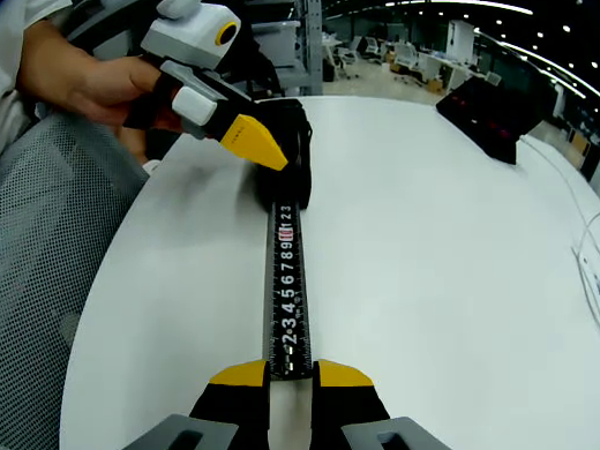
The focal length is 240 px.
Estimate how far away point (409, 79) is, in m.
3.25
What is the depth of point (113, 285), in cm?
17.0
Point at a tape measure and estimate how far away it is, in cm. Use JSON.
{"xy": [290, 346], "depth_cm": 12.1}
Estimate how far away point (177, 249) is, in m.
0.19
